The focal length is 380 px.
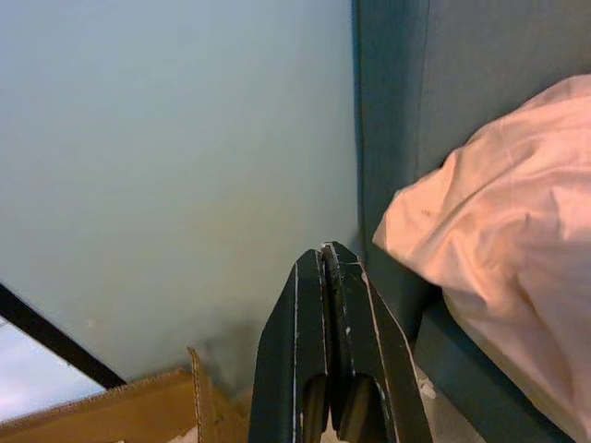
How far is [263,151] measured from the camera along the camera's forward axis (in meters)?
0.414

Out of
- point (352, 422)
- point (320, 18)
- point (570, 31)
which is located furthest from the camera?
point (570, 31)

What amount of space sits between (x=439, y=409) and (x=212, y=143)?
66.1 cm

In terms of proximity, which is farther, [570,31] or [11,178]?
[570,31]

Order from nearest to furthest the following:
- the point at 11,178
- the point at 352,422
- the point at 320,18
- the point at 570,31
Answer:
the point at 352,422 → the point at 11,178 → the point at 320,18 → the point at 570,31

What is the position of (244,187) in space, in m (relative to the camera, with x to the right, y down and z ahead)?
(-0.064, -0.038, 0.430)

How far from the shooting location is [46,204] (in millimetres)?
331

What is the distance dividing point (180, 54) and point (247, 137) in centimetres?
10.5

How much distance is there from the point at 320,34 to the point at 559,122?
0.253 m

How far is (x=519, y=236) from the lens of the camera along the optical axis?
14.13 inches

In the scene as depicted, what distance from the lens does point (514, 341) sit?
39.2 centimetres

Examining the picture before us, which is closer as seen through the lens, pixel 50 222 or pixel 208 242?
pixel 50 222

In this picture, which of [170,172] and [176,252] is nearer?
[170,172]

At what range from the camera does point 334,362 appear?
2.83 inches

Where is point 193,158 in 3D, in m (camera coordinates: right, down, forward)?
(-0.107, -0.062, 0.376)

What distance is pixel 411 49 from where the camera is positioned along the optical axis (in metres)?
0.328

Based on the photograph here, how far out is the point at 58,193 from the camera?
1.086 feet

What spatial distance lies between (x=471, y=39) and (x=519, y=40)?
8.0 centimetres

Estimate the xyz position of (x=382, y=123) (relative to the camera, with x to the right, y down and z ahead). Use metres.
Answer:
(0.089, -0.106, 0.409)

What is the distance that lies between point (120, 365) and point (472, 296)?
1.450 ft

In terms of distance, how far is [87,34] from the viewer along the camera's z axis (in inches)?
10.77

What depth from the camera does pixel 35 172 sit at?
1.021 feet

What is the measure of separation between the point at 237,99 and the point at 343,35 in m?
0.125
